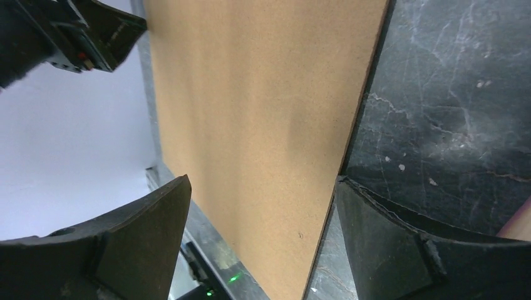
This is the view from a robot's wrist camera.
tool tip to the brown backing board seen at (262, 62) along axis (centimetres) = 7.6
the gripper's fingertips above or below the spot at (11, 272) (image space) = above
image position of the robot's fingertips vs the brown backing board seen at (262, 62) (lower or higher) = lower
